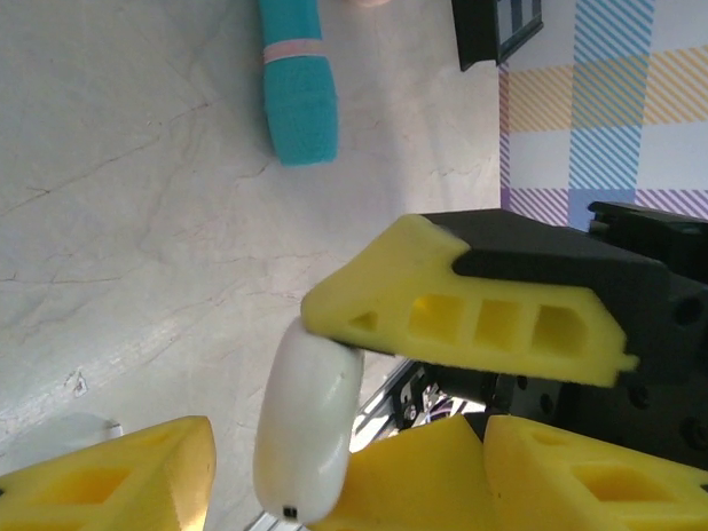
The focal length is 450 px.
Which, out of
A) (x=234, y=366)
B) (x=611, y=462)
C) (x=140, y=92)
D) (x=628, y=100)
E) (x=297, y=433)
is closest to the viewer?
(x=611, y=462)

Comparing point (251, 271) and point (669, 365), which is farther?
point (251, 271)

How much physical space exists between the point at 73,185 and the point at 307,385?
0.169m

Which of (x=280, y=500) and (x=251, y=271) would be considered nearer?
(x=280, y=500)

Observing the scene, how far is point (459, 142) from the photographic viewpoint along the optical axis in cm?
52.8

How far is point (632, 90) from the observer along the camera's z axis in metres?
0.597

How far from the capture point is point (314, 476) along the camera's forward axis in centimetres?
9.2

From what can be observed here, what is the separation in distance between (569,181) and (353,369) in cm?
68.4

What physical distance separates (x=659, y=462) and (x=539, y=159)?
696mm

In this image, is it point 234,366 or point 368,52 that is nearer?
point 234,366

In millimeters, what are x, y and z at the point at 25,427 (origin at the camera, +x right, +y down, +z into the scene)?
(-146, 72, 194)

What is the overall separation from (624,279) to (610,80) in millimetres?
653

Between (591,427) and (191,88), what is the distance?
23.8cm

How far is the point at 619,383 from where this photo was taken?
8.7cm

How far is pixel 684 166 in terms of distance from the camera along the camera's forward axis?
1.958 feet

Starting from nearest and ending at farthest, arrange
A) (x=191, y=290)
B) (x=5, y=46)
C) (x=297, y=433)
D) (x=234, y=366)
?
1. (x=297, y=433)
2. (x=5, y=46)
3. (x=191, y=290)
4. (x=234, y=366)

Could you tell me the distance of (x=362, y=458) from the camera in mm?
126

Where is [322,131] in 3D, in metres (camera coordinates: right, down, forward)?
(-0.019, -0.080, 0.268)

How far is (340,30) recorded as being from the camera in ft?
1.095

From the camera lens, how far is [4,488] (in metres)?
0.065

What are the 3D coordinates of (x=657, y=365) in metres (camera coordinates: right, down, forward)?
(0.059, 0.019, 0.088)

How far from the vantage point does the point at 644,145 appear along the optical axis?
613 millimetres

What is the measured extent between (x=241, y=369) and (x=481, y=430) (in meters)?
0.190
